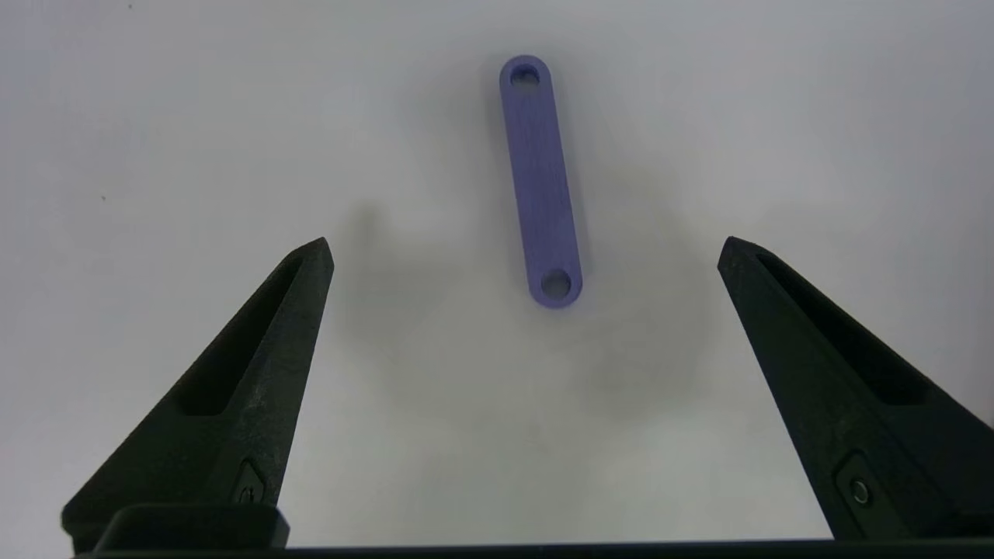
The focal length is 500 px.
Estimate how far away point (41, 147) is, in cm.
19.0
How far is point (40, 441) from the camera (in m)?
0.179
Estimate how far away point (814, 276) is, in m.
0.171
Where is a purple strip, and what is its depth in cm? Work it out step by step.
Position in the image: (540, 180)
Edges: (522, 55), (559, 308)
Size in pixels = sqrt((559 - 522)**2 + (308 - 55)**2) = 256 px
True size ~ 8.7 cm
Distance = focal length * true size / size in pixels = 500 * 8.7 / 256 = 17.0 cm
